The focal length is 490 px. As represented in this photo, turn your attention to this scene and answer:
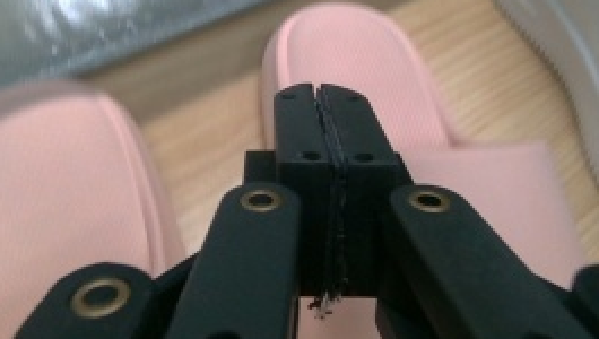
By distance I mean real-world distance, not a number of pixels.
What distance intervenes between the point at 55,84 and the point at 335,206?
187mm

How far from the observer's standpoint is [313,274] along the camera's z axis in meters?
0.088

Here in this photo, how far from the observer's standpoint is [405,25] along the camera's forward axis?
0.313 meters

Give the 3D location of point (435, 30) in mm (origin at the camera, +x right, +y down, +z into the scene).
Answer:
(88, -90, 315)

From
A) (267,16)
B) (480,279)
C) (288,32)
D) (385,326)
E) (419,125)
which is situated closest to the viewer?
(480,279)

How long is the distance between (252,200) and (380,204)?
0.073 feet

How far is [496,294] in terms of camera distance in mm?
60

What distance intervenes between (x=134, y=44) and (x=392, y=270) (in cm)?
23.1

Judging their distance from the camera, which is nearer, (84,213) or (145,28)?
(84,213)

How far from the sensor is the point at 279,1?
1.015ft

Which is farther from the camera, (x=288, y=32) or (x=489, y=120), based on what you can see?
(x=489, y=120)

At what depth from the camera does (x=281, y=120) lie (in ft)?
0.325

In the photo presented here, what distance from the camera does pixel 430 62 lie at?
0.299m

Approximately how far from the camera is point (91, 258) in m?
0.186

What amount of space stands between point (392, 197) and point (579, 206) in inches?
8.71

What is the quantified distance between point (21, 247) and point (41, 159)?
0.122 ft

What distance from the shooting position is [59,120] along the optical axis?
0.208 meters

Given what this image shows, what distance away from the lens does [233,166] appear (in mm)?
243

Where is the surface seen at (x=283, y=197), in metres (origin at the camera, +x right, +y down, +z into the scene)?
(-0.003, 0.004, 0.078)

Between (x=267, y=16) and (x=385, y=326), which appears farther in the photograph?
(x=267, y=16)

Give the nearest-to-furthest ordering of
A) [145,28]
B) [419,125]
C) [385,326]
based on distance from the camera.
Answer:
[385,326] → [419,125] → [145,28]

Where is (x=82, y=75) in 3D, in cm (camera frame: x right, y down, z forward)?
(-11.7, -5.0, 25.6)

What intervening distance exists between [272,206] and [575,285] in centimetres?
4.2
